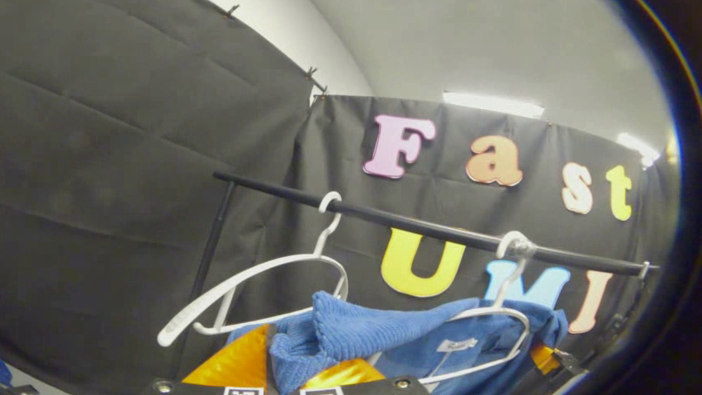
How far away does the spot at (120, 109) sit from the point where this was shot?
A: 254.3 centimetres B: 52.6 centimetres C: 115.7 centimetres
B
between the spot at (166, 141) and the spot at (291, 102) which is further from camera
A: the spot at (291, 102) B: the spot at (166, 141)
A
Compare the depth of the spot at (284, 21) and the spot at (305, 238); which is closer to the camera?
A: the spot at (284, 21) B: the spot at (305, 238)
B
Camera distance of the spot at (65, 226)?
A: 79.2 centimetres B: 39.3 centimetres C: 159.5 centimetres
B
